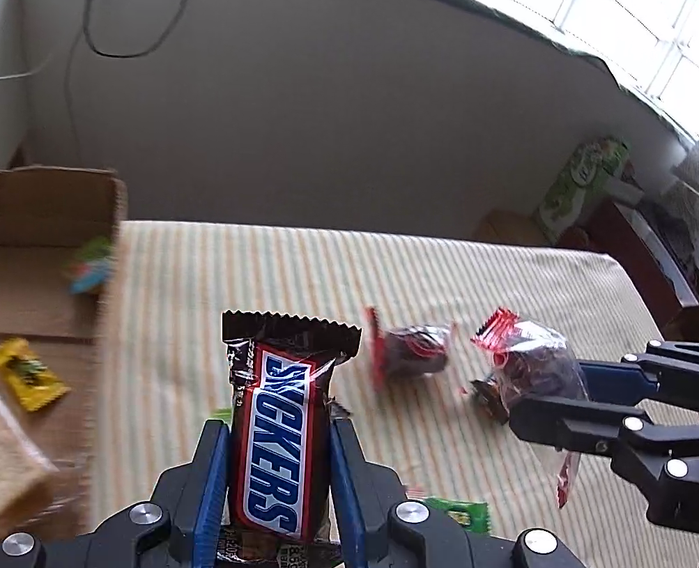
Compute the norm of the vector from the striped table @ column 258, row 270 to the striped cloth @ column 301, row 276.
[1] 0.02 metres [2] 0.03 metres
2
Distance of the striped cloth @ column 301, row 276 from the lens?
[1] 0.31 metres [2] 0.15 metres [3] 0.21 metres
1
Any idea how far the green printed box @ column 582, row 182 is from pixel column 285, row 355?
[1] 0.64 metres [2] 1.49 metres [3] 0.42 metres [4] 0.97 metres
4
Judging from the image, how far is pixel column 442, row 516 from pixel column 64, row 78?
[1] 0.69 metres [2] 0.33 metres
1
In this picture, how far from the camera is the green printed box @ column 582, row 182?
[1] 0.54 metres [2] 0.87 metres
2
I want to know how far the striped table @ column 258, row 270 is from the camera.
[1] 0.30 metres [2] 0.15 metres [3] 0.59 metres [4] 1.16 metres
1
